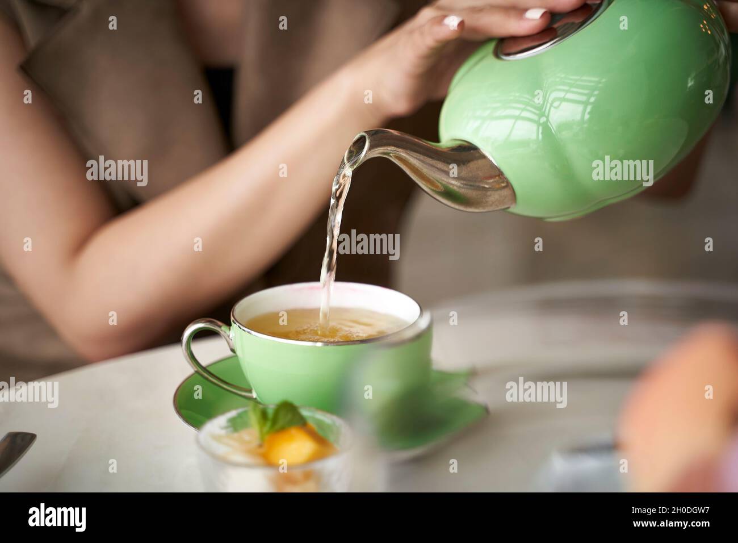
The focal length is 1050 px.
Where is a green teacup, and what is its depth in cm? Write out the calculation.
Location: (319, 360)
Opposite edges: (186, 355), (430, 339)
Apparent size = sqrt((430 - 186)^2 + (355 - 339)^2) = 245 px
Actual size ≈ 11.7 cm
Depth = focal length * actual size / apparent size = 1050 * 11.7 / 245 = 50.1 cm
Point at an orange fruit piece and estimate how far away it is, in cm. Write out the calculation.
Location: (296, 446)
Opposite edges: (263, 448), (332, 443)
Apparent size = sqrt((332 - 263)^2 + (448 - 443)^2) = 69 px
Actual size ≈ 2.9 cm
Depth = focal length * actual size / apparent size = 1050 * 2.9 / 69 = 44.1 cm
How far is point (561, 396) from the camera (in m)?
0.564
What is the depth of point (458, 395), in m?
0.541
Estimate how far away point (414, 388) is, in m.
0.510
